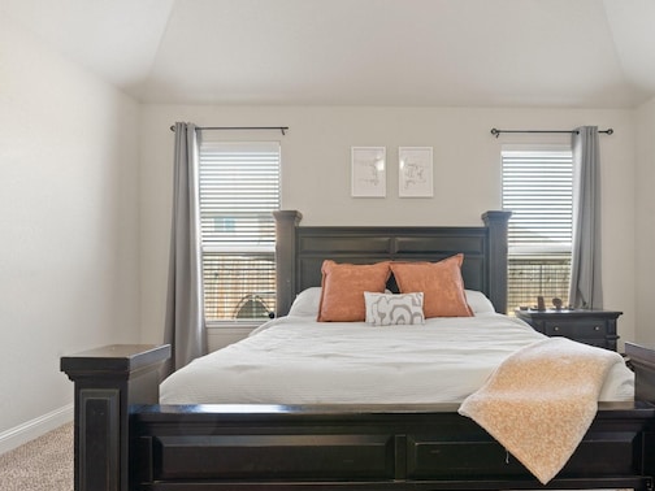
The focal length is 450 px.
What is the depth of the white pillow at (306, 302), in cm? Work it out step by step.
Endpoints: (290, 308), (319, 308)
True size ≈ 21.2 cm
Apparent size = 319 − 290 = 29 px
Depth = focal length × true size ÷ apparent size = 450 × 21.2 ÷ 29 = 329.0 cm
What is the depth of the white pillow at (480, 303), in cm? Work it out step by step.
Endpoints: (464, 290), (496, 313)
True size ≈ 28.1 cm
Apparent size = √((496 − 464)² + (313 − 290)²) = 39 px
Depth = focal length × true size ÷ apparent size = 450 × 28.1 ÷ 39 = 324.2 cm
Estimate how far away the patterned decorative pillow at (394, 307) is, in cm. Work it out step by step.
Endpoints: (365, 309), (423, 309)
True size ≈ 35.5 cm
Apparent size = 423 − 365 = 58 px
Depth = focal length × true size ÷ apparent size = 450 × 35.5 ÷ 58 = 275.4 cm
